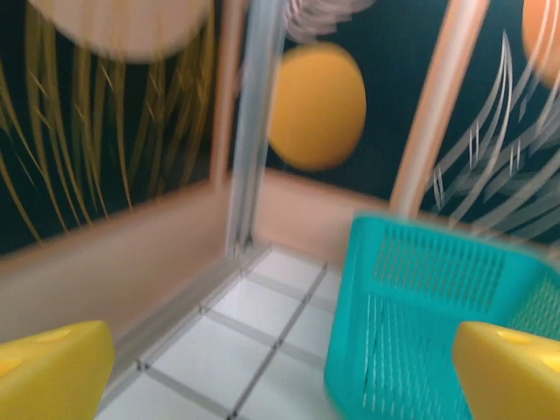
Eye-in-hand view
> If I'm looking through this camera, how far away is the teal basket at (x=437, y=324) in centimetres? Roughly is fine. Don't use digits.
Forty-six centimetres
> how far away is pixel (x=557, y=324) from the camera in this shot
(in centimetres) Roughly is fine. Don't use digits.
Thirty-eight centimetres
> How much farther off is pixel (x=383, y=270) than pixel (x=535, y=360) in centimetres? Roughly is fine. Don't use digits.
Forty-four centimetres
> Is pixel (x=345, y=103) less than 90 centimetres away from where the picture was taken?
Yes
